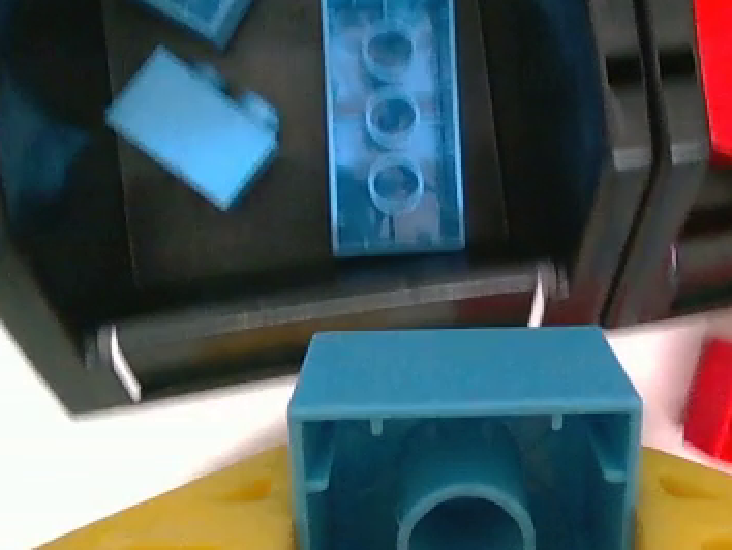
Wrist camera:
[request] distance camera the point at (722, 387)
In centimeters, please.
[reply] Approximately 21.0 centimeters
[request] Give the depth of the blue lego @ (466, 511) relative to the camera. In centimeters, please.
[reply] Approximately 8.9 centimeters
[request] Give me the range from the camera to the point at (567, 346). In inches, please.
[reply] Approximately 3.3 inches
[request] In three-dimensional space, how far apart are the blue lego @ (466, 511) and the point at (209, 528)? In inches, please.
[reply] Approximately 1.1 inches
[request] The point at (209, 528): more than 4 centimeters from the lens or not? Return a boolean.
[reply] True
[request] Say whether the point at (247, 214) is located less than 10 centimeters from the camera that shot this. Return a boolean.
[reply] False
